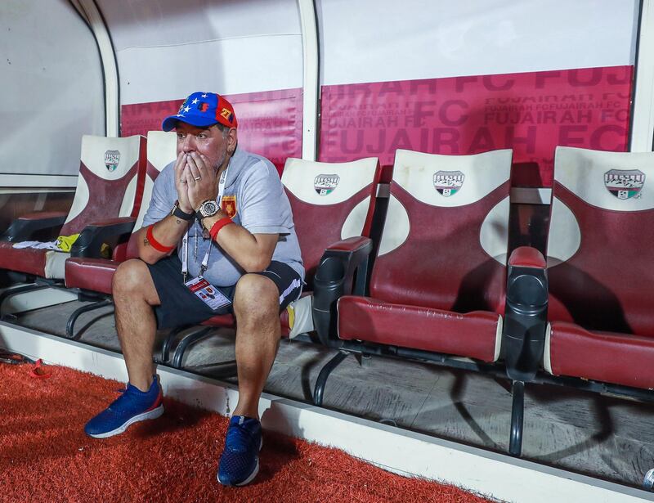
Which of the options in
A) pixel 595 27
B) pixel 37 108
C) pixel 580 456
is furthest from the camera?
pixel 37 108

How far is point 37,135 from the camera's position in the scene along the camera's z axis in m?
2.93

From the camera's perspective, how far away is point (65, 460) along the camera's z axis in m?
1.25

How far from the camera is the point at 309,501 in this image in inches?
44.6

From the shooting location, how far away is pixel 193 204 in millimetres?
1391

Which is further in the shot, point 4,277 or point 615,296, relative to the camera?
point 4,277

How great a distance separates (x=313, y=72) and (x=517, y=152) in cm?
113

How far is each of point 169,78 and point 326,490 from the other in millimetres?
2711

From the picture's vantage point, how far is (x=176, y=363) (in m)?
1.75

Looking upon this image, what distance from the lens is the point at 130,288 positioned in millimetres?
1449

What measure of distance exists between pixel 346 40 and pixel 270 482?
2119mm

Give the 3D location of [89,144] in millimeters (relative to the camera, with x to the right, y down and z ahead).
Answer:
(-1465, -660, 2863)

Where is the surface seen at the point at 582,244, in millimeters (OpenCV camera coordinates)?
(925, -27, 1682)

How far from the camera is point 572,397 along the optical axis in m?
1.82

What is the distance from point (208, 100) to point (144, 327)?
2.41ft

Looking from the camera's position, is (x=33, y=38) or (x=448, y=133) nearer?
(x=448, y=133)

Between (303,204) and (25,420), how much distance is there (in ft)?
4.28

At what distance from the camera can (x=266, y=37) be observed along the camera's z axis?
104 inches

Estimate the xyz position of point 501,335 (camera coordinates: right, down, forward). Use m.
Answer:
(0.47, 0.23, 1.25)

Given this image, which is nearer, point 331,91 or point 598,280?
point 598,280

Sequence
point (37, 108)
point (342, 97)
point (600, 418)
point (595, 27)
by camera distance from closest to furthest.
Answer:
point (600, 418)
point (595, 27)
point (342, 97)
point (37, 108)

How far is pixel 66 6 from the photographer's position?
9.95ft

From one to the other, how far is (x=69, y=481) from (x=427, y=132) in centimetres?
197
